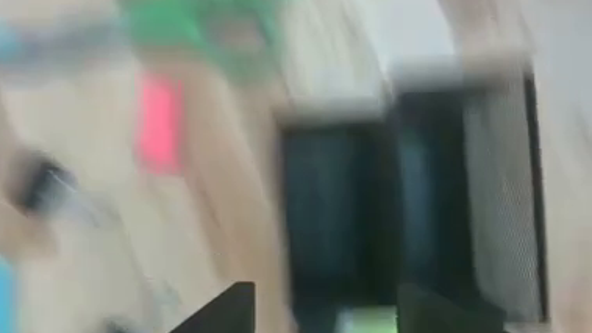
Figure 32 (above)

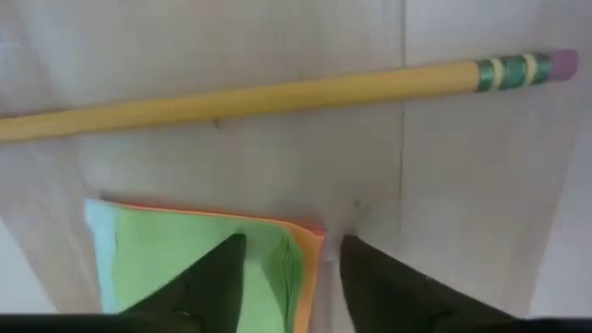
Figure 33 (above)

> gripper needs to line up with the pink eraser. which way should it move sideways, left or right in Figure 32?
Left.
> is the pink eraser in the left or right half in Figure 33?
Right.
